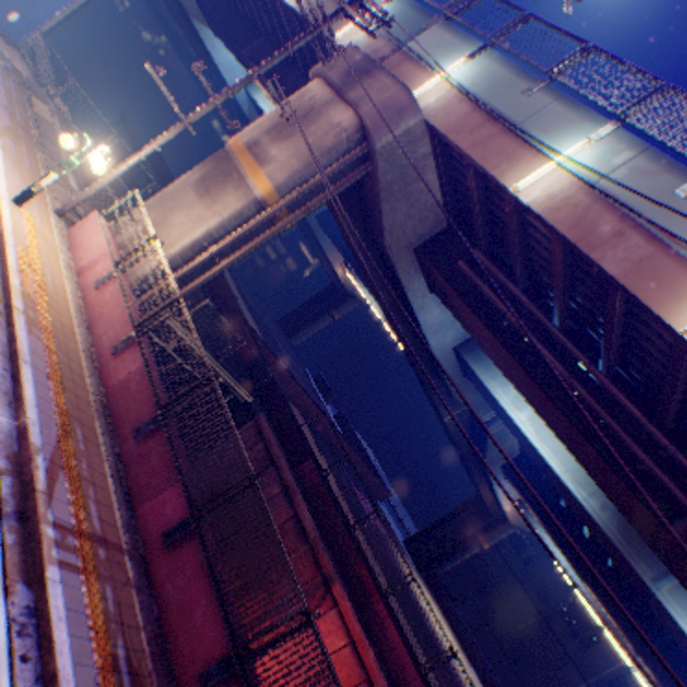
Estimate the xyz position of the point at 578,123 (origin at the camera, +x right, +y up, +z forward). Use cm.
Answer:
(519, 476, 1395)

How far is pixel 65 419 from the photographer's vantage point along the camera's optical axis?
9529mm

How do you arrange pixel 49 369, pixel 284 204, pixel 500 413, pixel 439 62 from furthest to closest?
pixel 500 413 > pixel 439 62 > pixel 284 204 > pixel 49 369

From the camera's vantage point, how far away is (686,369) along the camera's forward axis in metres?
11.1

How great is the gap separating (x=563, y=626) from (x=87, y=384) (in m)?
44.3

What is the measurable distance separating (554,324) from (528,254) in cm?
185

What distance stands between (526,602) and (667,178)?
41.8 metres

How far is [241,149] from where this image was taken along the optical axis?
1740 cm

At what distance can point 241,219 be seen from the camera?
53.4 feet

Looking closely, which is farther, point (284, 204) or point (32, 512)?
point (284, 204)

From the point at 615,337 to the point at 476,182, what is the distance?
536 centimetres

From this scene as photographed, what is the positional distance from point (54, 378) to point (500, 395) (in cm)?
1498

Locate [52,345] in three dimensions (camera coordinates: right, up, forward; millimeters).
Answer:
(-5327, -89, 10819)

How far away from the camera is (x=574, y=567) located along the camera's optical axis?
27.2 meters

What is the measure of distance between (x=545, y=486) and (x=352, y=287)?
97.4ft

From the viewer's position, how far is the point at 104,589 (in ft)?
24.9

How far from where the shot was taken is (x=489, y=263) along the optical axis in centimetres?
1671

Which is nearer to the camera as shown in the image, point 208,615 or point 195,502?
point 208,615

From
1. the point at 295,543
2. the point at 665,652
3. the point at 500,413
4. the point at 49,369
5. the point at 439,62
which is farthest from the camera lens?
the point at 665,652

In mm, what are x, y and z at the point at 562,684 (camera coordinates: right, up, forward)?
(16170, -25306, 41305)

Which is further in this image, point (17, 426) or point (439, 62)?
point (439, 62)

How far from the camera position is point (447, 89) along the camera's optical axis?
652 inches

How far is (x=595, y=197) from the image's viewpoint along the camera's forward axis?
12613 millimetres
